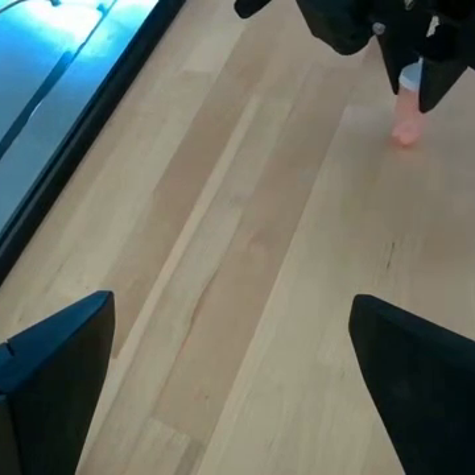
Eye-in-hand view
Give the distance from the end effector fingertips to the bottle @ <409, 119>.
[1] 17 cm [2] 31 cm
2
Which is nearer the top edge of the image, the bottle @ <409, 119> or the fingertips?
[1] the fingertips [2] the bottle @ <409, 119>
2
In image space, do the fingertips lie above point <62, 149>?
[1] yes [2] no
2
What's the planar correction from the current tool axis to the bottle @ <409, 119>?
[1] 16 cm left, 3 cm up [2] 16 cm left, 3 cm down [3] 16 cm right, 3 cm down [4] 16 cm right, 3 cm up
4
